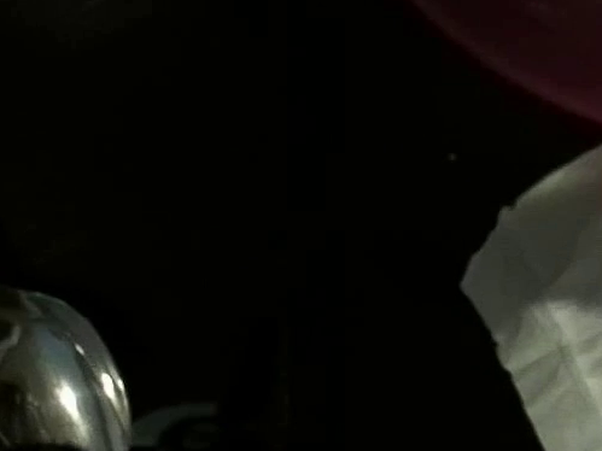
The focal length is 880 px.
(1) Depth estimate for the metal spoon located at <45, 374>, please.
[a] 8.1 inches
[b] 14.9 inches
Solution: [a]
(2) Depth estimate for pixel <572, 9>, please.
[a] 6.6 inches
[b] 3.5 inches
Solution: [a]
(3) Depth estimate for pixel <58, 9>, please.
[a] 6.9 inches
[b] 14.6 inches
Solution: [a]
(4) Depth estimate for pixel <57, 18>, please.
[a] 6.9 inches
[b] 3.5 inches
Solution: [a]
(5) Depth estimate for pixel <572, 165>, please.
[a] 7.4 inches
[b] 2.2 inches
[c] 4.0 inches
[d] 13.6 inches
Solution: [a]
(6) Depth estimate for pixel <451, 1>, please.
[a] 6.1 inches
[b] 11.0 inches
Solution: [a]
